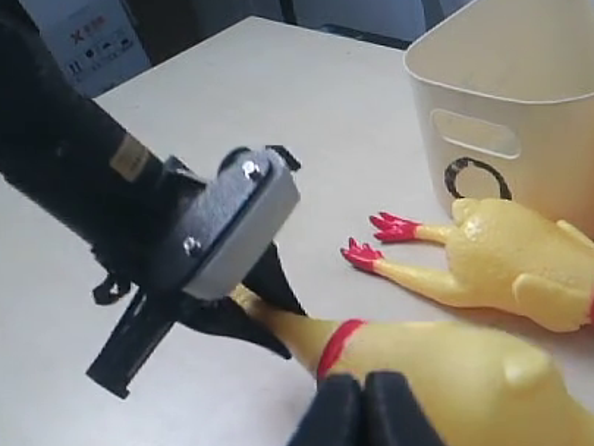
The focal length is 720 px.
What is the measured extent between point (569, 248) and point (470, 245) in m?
0.066

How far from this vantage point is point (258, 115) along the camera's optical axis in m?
0.869

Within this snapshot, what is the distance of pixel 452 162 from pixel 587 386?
202 millimetres

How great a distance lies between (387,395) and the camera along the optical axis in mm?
105

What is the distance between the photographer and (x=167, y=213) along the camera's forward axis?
0.355 meters

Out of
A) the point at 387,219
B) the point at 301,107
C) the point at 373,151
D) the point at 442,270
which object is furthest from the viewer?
the point at 301,107

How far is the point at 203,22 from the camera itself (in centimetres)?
216.3

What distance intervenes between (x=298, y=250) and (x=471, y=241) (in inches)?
7.56

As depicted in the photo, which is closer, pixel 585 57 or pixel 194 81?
pixel 585 57

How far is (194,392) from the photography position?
21.26 inches

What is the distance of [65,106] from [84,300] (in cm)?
36.5

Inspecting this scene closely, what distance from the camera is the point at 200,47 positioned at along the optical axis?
3.561 ft

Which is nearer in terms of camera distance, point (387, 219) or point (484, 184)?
point (484, 184)

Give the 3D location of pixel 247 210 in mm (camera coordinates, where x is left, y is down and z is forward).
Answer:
(21, -5, 317)

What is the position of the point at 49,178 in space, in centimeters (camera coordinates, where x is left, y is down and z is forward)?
(10.9, -2.0, 33.5)

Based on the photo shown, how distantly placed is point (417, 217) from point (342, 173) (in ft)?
0.375

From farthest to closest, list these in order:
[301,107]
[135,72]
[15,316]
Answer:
[135,72], [301,107], [15,316]

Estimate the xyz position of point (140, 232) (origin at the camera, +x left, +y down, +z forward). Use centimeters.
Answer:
(7.5, 0.5, 35.6)

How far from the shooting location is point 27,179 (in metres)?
0.336

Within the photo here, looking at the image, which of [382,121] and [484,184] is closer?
[484,184]

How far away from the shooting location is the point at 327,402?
0.103 metres

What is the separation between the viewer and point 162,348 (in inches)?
23.07

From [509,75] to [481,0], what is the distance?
0.276 feet
